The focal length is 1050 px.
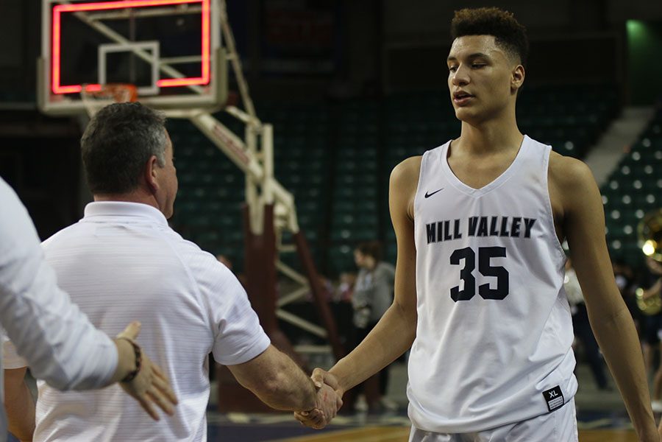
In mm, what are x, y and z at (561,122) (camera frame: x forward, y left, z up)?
(20141, -4427, 1885)

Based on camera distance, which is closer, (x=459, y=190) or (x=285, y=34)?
(x=459, y=190)

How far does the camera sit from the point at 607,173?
19.1 metres

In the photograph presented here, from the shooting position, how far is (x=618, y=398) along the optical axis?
12.1 meters

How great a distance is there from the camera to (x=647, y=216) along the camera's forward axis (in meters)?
12.6

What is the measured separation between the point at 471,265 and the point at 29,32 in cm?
1985

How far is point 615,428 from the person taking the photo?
9508 mm

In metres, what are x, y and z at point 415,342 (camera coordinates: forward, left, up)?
(3.35, -0.27, -0.39)

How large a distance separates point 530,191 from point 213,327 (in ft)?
3.50

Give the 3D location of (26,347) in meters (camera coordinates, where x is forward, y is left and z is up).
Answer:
(2.01, 0.58, -0.24)

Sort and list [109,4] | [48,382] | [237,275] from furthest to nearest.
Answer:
[237,275], [109,4], [48,382]

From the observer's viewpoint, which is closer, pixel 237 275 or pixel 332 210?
pixel 237 275

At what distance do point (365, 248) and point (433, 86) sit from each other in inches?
456

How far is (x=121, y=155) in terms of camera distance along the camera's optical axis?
2842 mm

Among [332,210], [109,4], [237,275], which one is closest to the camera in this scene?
[109,4]

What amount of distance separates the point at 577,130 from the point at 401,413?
10488 millimetres

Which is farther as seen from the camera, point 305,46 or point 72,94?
point 305,46

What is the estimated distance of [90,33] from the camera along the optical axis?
39.3ft

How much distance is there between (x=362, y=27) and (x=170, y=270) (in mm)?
20426

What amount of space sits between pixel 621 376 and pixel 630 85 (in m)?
20.4

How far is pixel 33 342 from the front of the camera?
1999mm

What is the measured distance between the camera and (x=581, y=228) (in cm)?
319

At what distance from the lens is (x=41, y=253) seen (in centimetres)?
207
